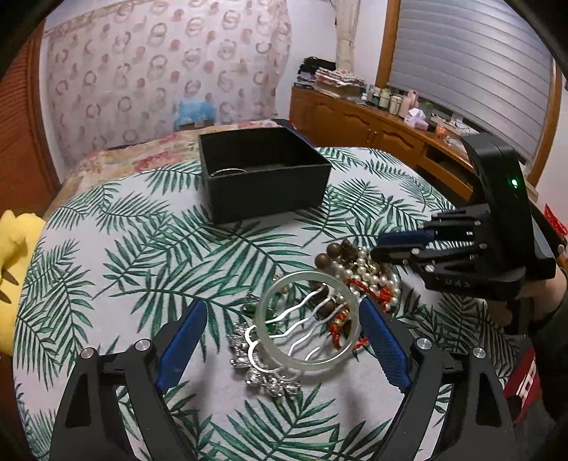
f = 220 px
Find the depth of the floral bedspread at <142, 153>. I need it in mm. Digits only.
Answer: 972
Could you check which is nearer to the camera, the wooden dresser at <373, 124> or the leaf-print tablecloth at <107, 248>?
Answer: leaf-print tablecloth
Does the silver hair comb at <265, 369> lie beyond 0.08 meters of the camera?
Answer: yes
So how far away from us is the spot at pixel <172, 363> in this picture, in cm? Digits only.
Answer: 6.7
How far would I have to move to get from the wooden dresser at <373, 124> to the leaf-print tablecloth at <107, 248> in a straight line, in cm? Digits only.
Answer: 154.3
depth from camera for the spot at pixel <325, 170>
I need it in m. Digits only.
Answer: 0.215
